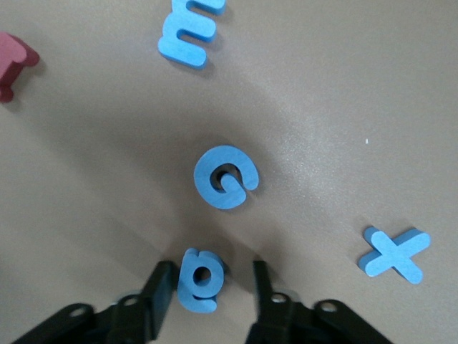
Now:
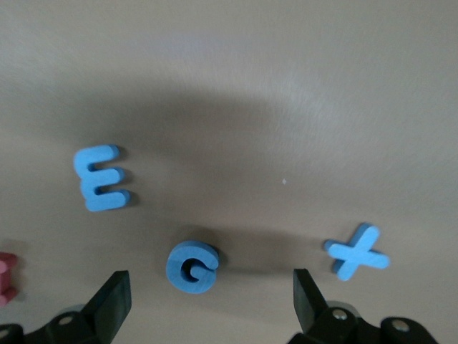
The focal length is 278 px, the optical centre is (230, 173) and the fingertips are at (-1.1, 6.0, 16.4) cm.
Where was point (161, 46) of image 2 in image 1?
out of view
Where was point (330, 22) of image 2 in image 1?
out of view
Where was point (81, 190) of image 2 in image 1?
[164, 22]
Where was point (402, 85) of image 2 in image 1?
out of view
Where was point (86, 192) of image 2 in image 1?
[168, 28]
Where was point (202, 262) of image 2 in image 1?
[240, 174]
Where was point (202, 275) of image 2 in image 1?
[232, 189]
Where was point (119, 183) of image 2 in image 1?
[206, 40]
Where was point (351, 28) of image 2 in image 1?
out of view
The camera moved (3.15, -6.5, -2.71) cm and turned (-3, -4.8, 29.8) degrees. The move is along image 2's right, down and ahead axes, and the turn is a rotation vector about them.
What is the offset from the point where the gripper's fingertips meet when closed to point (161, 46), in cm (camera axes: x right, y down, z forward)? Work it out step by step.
Match in image 1: out of view, so can't triangulate
Depth by eye ≈ 14.8 cm
Right of the camera = (x - centre x) · depth / focal length = (161 - 230) · 14.8 / 278 = -3.7 cm
Down from the camera = (y - centre y) · depth / focal length = (46 - 173) · 14.8 / 278 = -6.8 cm
Offset = (right, down, depth) - fingertips = (-3.7, -6.8, 14.8) - (-1.1, 6.0, 16.4) = (-2.6, -12.8, -1.6) cm
Between the fingers? no
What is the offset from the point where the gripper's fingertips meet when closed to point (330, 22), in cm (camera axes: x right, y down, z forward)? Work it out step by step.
Match in image 1: out of view, so can't triangulate
Depth by eye ≈ 14.5 cm
Right of the camera = (x - centre x) · depth / focal length = (330 - 230) · 14.5 / 278 = 5.2 cm
Down from the camera = (y - centre y) · depth / focal length = (22 - 173) · 14.5 / 278 = -7.9 cm
Offset = (right, down, depth) - fingertips = (5.2, -7.9, 14.5) - (-1.1, 6.0, 16.4) = (6.3, -13.9, -1.9) cm
Between the fingers? no
